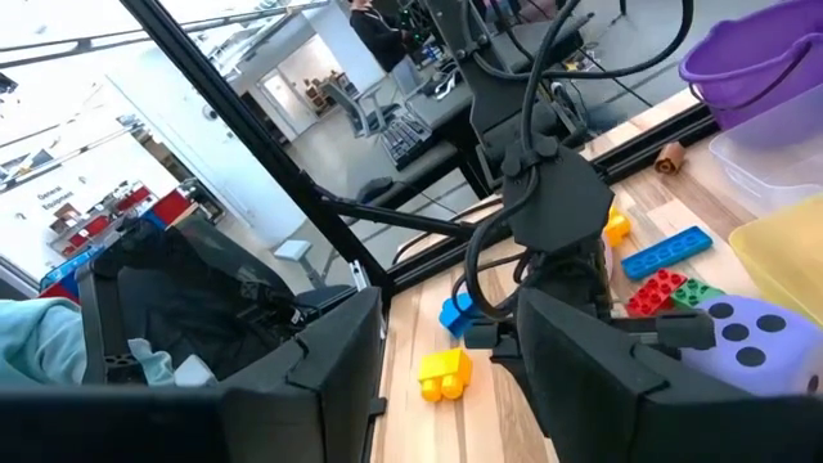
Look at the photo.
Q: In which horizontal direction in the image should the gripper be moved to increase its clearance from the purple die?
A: left
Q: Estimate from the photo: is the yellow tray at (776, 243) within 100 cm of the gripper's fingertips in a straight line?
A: yes
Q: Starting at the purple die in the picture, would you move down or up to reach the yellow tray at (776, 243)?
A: up
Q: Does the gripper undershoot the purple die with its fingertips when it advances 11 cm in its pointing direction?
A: yes
